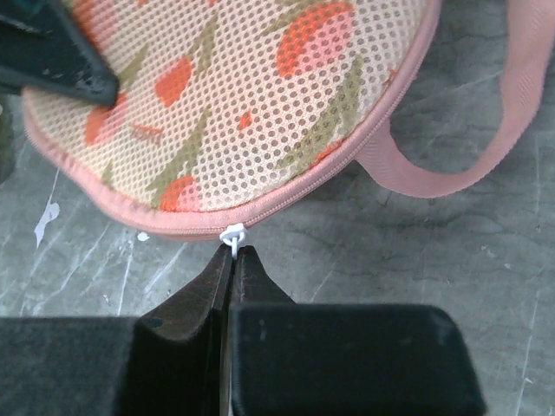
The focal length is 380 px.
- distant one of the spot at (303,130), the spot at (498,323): spot at (498,323)
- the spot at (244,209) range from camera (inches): 4.9
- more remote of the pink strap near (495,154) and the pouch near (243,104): pink strap
